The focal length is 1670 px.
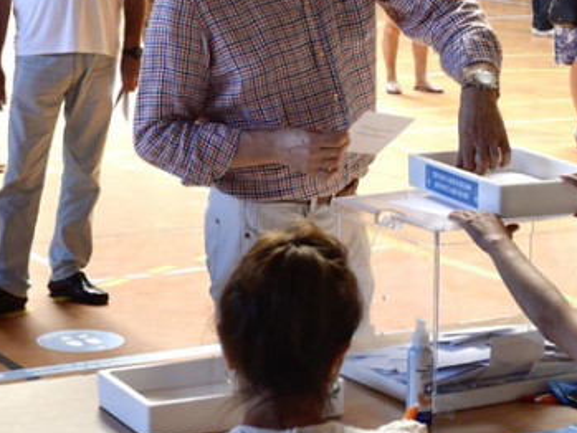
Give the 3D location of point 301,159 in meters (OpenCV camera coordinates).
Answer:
(0.03, -0.12, 3.47)

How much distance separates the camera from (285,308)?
2318mm

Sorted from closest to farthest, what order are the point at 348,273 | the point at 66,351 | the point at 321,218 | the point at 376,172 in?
the point at 348,273
the point at 321,218
the point at 66,351
the point at 376,172

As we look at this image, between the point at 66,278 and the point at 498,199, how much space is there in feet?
12.9

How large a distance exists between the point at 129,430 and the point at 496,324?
0.85 m

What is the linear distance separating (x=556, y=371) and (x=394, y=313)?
1.24ft

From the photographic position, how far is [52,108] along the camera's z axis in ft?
21.0

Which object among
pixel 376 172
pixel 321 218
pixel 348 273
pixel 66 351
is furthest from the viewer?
pixel 376 172

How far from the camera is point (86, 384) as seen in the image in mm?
3341

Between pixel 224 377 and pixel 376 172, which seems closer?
pixel 224 377

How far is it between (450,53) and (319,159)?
0.38 meters

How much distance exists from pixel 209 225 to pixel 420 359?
798 mm

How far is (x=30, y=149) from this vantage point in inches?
252

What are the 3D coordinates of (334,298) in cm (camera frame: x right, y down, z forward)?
(6, 11, 235)

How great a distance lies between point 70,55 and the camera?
6365 millimetres

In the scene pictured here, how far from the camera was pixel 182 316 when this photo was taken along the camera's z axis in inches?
264

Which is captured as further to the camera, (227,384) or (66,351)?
(66,351)

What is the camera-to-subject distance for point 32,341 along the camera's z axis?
626 cm

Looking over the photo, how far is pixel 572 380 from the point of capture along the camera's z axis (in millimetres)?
3398

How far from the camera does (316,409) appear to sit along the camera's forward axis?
7.76ft

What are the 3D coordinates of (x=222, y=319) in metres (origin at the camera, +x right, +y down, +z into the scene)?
(-0.09, 0.15, 2.37)

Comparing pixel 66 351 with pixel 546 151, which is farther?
pixel 546 151

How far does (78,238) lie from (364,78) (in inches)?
126
